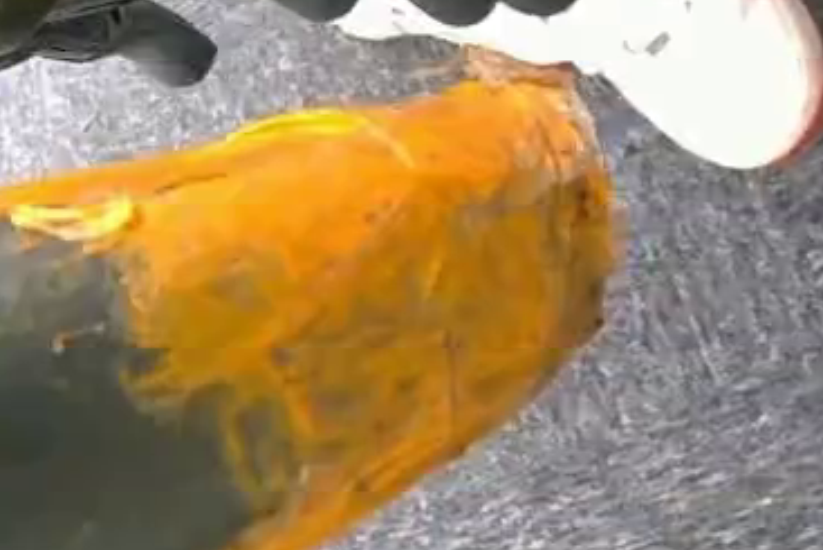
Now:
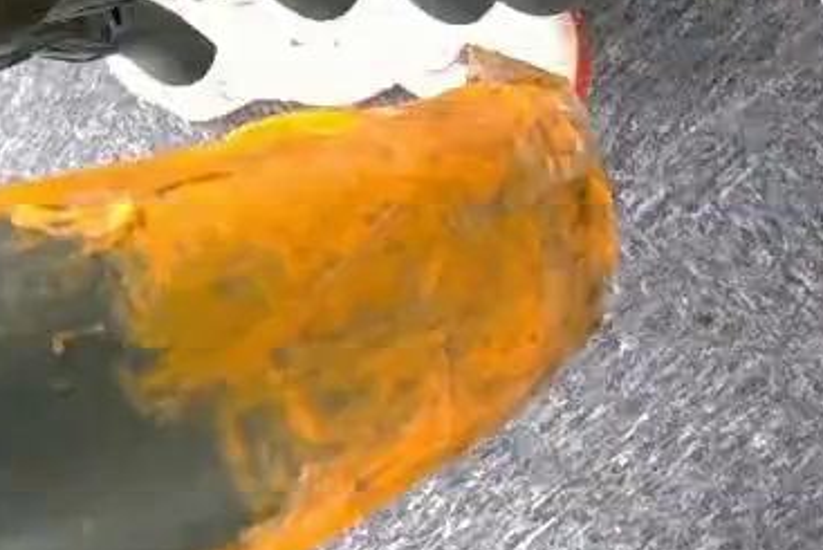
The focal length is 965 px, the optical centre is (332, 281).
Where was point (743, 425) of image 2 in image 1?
out of view
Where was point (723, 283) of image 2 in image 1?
out of view
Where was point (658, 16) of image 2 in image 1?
out of view
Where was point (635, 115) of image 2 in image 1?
out of view
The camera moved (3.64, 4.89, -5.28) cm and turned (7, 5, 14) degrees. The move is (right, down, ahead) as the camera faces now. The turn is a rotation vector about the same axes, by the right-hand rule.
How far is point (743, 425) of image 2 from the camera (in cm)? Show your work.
Same point in image 1: out of view, so can't triangulate
Depth ≈ 57.2 cm
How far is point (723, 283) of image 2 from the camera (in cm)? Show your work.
Same point in image 1: out of view, so can't triangulate
Depth ≈ 59.1 cm
